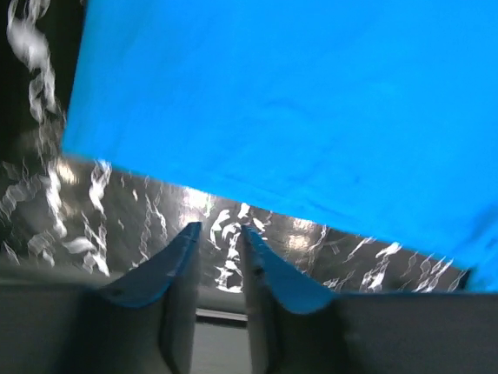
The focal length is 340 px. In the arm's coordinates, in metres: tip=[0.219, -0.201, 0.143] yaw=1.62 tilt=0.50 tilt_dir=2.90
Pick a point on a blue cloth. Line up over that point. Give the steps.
Blue cloth: at (334, 103)
Where the gripper would land: (196, 154)
Offset right in the picture ≈ 0.109 m
Offset up in the picture ≈ 0.039 m
Picture right, in the arm's axes = (cos(yaw), sin(yaw)) = (cos(1.62), sin(1.62)) = (-0.049, 0.999)
Picture up, in the arm's axes = (-sin(yaw), cos(yaw)) = (-0.999, -0.049)
Move = offset right * picture right + offset up * picture up = 0.109 * (-0.049, 0.999) + 0.039 * (-0.999, -0.049) = (-0.044, 0.107) m
New position = tip + move = (0.219, -0.201) + (-0.044, 0.107) = (0.175, -0.094) m
Distance to move = sqrt((-0.044)^2 + 0.107^2) = 0.116 m
Lined up before the move (within 0.02 m)? 0.116 >= 0.02, so no
